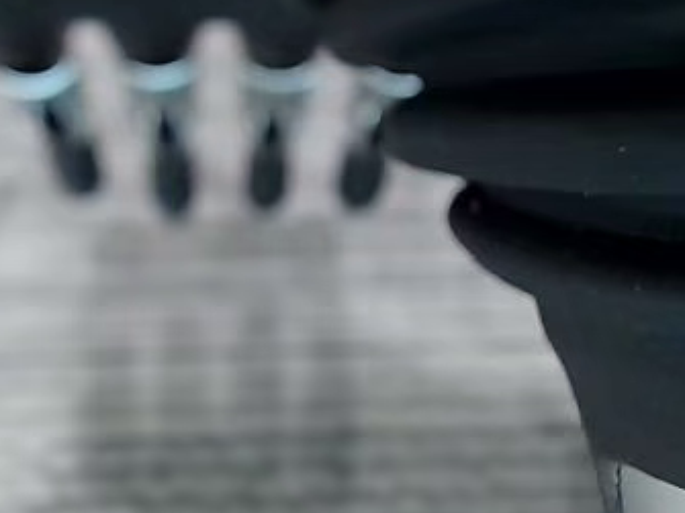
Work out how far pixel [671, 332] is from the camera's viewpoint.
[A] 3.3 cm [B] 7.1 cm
B
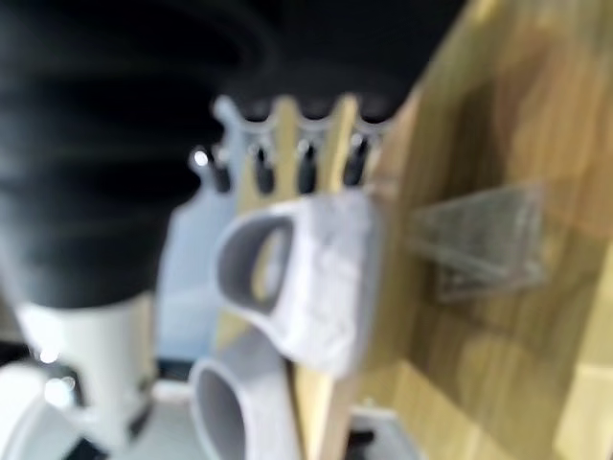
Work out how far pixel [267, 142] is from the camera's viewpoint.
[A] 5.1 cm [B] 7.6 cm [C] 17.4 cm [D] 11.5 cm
D
